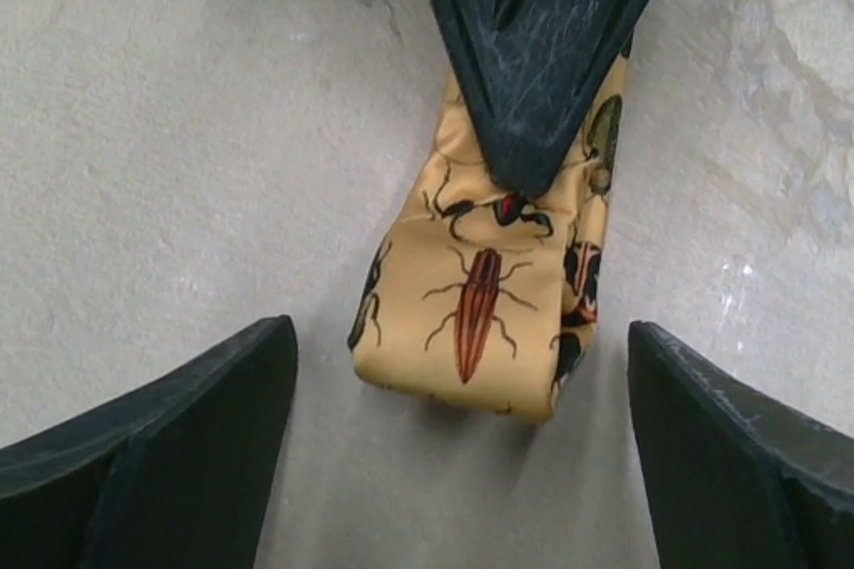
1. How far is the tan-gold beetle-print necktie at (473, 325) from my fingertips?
2.5 cm
